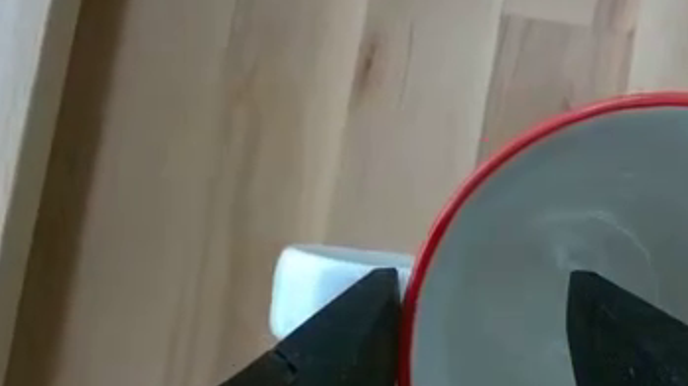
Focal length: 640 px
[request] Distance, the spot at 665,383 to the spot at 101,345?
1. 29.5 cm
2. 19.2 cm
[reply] 2. 19.2 cm
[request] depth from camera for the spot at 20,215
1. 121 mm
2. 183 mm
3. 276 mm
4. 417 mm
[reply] 2. 183 mm
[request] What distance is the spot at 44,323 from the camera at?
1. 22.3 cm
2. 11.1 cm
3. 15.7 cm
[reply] 1. 22.3 cm
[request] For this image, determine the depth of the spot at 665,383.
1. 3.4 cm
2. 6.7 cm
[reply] 2. 6.7 cm
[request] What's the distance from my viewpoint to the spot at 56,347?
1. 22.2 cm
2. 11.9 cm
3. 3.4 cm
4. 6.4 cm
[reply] 1. 22.2 cm
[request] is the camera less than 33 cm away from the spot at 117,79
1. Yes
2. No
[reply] 1. Yes
